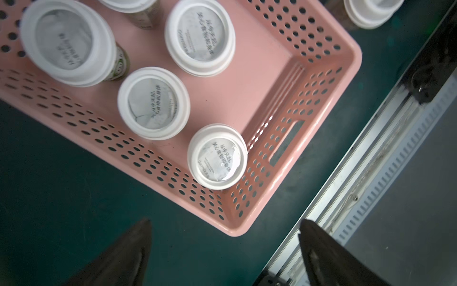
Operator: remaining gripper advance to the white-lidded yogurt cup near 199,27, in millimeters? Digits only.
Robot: 118
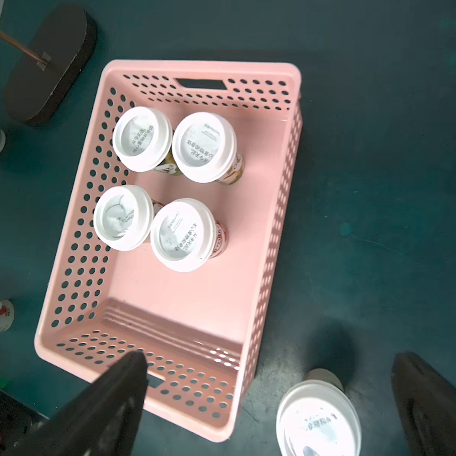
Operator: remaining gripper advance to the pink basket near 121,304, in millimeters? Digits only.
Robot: 216
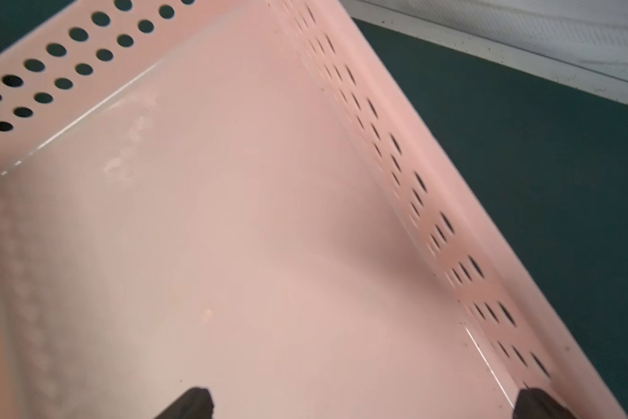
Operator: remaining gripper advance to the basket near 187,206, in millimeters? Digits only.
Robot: 111
